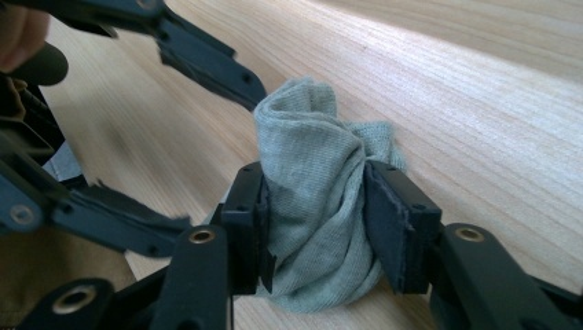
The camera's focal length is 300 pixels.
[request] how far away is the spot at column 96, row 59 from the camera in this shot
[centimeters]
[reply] about 25 cm
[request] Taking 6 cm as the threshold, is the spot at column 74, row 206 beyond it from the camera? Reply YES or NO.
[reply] YES
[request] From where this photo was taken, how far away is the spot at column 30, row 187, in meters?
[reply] about 0.09 m
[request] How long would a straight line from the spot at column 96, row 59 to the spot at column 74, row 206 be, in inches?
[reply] about 9 in
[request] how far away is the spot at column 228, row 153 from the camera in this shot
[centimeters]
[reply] about 15 cm
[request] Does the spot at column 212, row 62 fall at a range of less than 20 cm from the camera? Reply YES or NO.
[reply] YES
